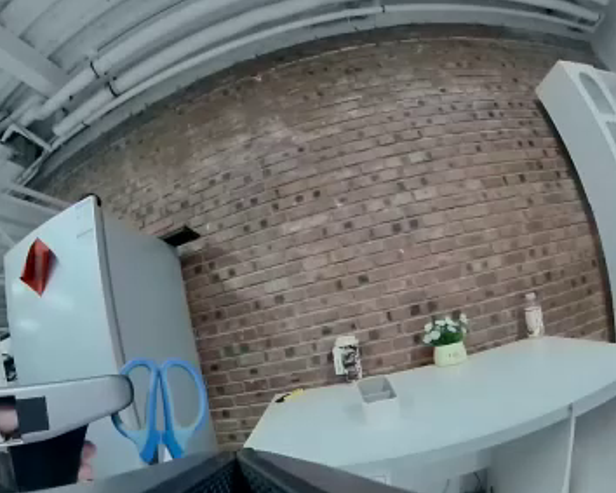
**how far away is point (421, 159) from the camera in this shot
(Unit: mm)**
1230 mm

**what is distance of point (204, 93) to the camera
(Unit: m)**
1.400 m

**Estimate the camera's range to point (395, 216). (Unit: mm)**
1170 mm

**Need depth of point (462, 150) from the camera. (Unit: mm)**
1235 mm

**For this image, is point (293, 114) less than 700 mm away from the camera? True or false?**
false

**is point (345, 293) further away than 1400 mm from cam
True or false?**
false

